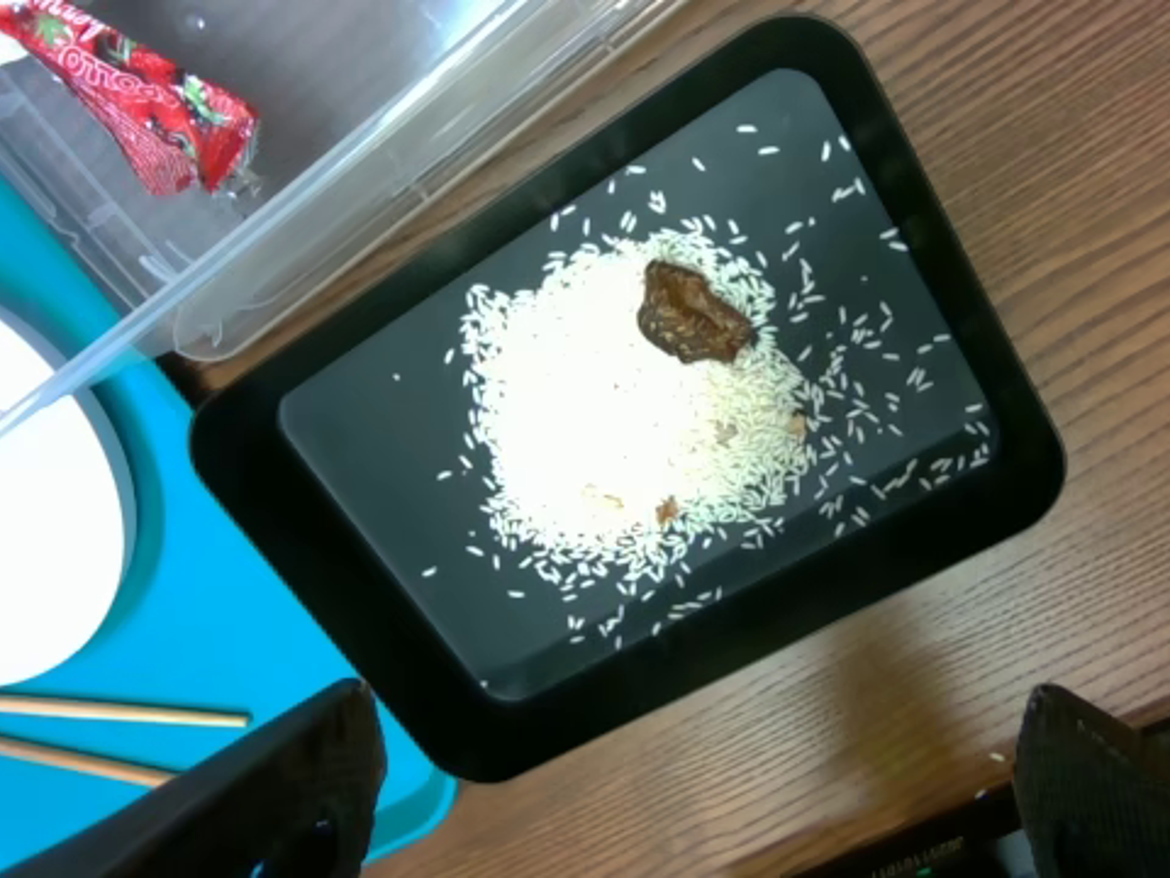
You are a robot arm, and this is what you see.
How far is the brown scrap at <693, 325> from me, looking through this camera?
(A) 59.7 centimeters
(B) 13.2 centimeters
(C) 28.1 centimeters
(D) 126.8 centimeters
(C) 28.1 centimeters
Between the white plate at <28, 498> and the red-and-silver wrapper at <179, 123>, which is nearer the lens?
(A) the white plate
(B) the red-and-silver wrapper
(B) the red-and-silver wrapper
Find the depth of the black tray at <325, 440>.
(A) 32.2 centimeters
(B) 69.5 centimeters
(A) 32.2 centimeters
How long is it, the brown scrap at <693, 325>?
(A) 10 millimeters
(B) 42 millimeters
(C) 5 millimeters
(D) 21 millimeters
(B) 42 millimeters
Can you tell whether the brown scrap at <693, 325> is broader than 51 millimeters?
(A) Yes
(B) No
(B) No
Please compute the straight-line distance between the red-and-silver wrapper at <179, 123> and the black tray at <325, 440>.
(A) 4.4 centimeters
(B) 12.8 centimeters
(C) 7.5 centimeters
(B) 12.8 centimeters
